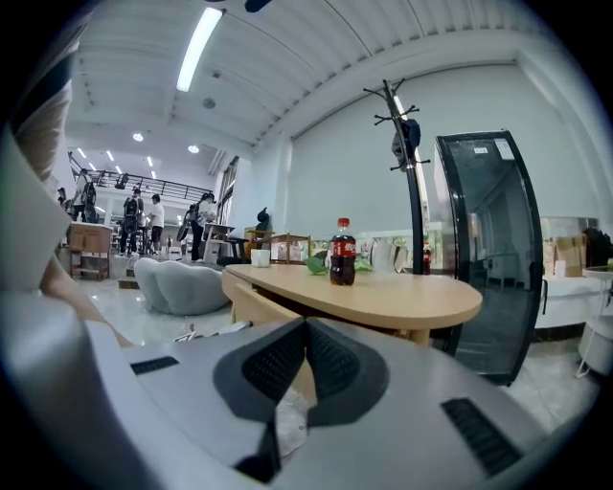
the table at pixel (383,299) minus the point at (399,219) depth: -87 cm
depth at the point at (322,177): 171 cm
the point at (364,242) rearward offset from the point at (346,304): 97 cm
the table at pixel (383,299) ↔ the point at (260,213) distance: 213 cm
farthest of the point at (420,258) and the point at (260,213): The point at (260,213)
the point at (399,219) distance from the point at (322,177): 108 cm
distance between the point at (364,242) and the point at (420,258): 60 cm
